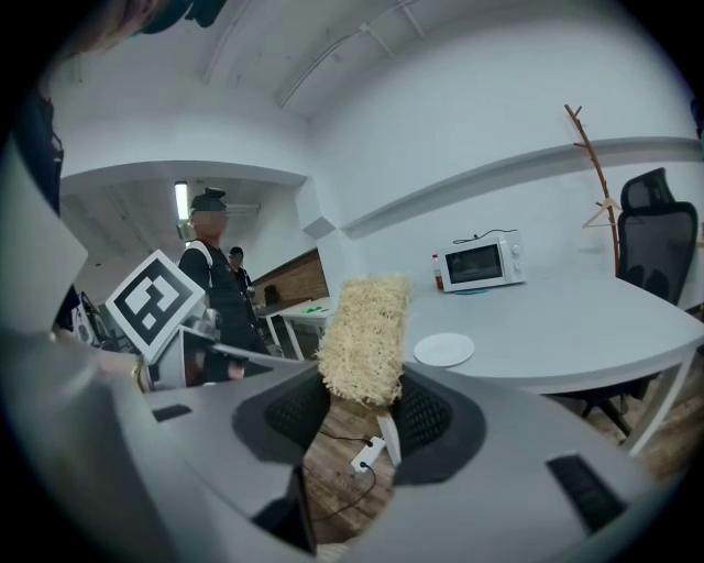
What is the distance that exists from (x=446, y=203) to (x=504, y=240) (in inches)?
27.30

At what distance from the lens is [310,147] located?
1702 mm

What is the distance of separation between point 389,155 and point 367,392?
1.62m

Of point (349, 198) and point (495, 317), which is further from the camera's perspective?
point (349, 198)

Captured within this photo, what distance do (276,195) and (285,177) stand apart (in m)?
1.26

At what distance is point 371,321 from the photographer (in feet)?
0.33

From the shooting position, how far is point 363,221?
166.7 centimetres

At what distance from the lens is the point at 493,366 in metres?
0.26

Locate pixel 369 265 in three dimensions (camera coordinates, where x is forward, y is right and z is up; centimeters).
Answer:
(174.9, 14.2, 15.8)

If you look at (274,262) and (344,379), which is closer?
(344,379)

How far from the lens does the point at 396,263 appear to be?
1.54m

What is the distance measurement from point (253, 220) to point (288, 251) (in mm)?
1817

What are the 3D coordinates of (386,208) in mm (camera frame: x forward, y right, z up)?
(1435, 283, 659)

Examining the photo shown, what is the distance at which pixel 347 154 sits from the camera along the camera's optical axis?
146.7cm

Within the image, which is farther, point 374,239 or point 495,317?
point 374,239

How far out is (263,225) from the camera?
3.08m

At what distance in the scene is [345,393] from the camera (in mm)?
90

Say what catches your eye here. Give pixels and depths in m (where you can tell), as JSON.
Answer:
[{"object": "scrubber", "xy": [366, 339]}, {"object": "plate", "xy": [444, 350], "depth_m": 0.371}]
